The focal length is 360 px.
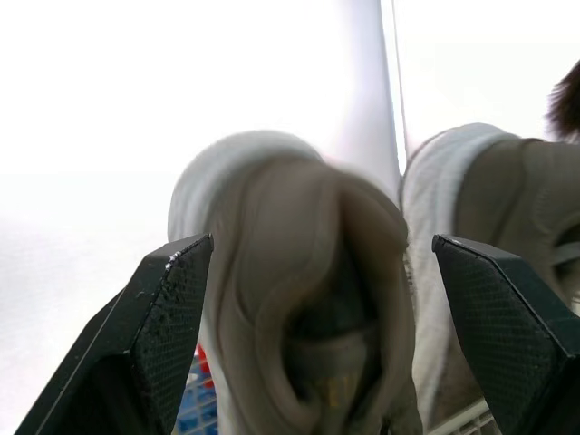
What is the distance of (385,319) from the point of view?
98 mm

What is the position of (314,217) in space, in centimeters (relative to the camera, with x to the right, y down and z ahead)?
(0.6, 0.0, 9.7)

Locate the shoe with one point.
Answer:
[299,308]

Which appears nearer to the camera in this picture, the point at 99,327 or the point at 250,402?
the point at 99,327

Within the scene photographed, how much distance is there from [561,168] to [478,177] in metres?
0.035

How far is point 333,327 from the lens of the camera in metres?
0.093

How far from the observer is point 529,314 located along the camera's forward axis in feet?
0.208

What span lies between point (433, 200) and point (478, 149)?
0.035 meters

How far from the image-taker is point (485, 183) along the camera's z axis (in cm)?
17.9

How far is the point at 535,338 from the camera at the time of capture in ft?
0.203

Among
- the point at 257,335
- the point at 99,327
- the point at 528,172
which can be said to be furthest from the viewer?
the point at 528,172

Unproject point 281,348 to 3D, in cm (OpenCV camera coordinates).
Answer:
(-0.3, 3.4, 9.1)

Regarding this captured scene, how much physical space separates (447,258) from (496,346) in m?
0.028

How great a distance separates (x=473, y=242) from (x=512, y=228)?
0.092 metres

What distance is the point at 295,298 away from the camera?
92 mm

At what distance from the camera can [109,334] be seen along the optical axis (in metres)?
0.060

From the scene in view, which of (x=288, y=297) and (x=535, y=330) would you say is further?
(x=288, y=297)

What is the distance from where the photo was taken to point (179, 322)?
0.075 meters
